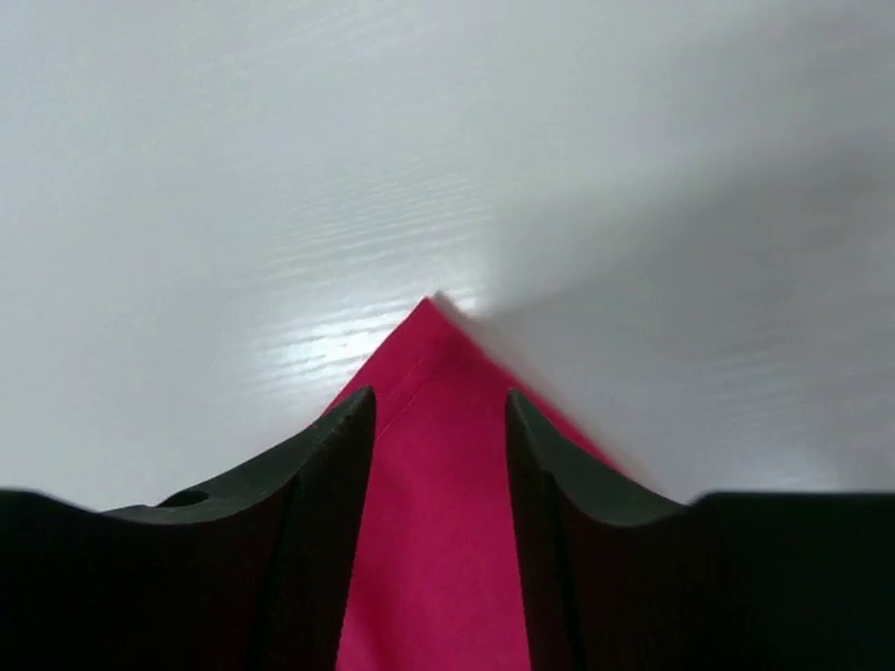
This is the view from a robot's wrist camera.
### What lateral correction lines the TCP up with the cloth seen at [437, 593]?
Left 0.2 cm

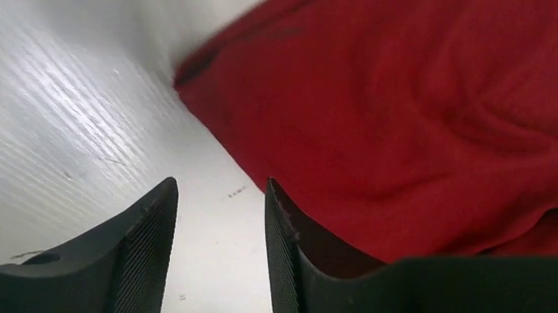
### What lateral correction lines the TCP up with the cloth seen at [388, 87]?
a. left 8.5 cm b. right 8.5 cm
b

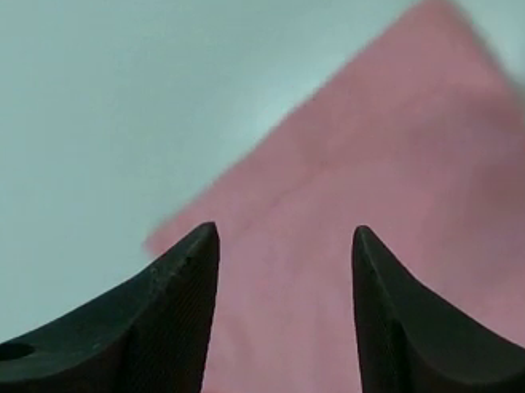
### What lateral correction lines the TCP up with the cloth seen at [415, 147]?
a. right 4.3 cm b. left 4.3 cm
a

